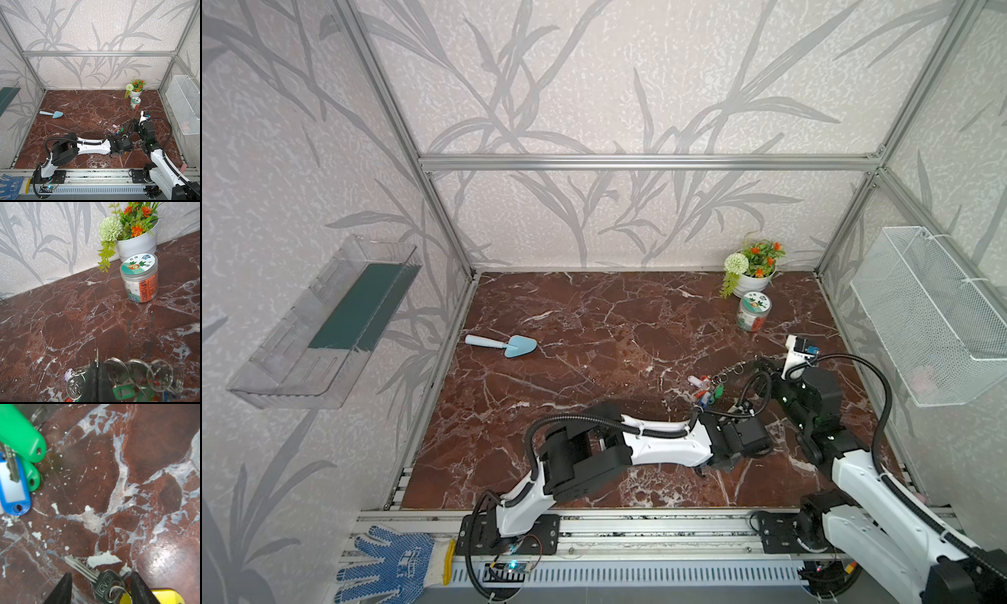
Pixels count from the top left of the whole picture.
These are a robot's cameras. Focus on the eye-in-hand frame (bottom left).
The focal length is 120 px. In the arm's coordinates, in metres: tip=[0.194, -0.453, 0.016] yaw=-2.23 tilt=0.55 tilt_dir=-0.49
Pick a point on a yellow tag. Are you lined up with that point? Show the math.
Yellow tag: pixel (170, 600)
Where the gripper would land: (100, 579)
Error right in the image: about 0.053 m
Error up in the image: about -0.013 m
Image right, in the arm's axes = (cos(yaw), sin(yaw)) = (cos(-2.23), sin(-2.23)) = (-0.612, -0.790)
Image up, in the arm's axes = (-sin(yaw), cos(yaw)) = (0.790, -0.612)
Move = error right * image right + error up * image up = 0.053 * (-0.612, -0.790) + (-0.013) * (0.790, -0.612) = (-0.043, -0.034) m
Target = tip + move = (0.194, -0.453) + (-0.043, -0.034) = (0.151, -0.487) m
Distance to move = sqrt((-0.043)^2 + (-0.034)^2) = 0.055 m
Lined up (within 0.02 m)? 0.055 >= 0.02, so no
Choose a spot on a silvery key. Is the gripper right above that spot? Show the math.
Silvery key: pixel (102, 585)
Where the gripper would land: (100, 579)
Error right in the image: about 0.002 m
Error up in the image: about -0.004 m
Image right, in the arm's axes = (cos(yaw), sin(yaw)) = (cos(-2.23), sin(-2.23)) = (-0.612, -0.790)
Image up, in the arm's axes = (-sin(yaw), cos(yaw)) = (0.790, -0.612)
Move = error right * image right + error up * image up = 0.002 * (-0.612, -0.790) + (-0.004) * (0.790, -0.612) = (-0.004, 0.001) m
Target = tip + move = (0.194, -0.453) + (-0.004, 0.001) = (0.190, -0.452) m
Distance to move = sqrt((-0.004)^2 + 0.001^2) = 0.004 m
Lined up (within 0.02 m)? 0.004 < 0.02, so yes
